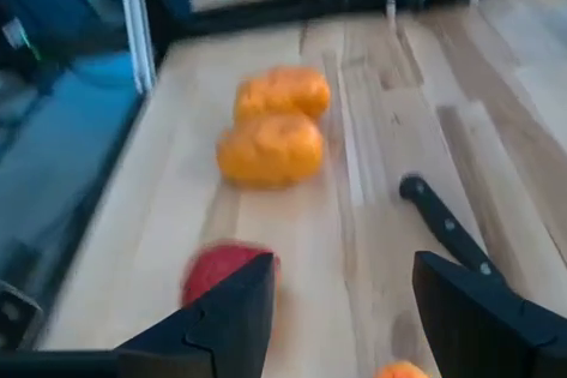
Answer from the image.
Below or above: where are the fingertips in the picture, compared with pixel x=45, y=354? above
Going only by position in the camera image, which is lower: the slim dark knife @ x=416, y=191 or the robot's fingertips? the robot's fingertips
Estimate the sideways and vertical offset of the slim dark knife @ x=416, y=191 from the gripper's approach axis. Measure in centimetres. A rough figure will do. 7 right and 4 down
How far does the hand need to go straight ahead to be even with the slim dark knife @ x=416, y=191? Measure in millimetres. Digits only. 182
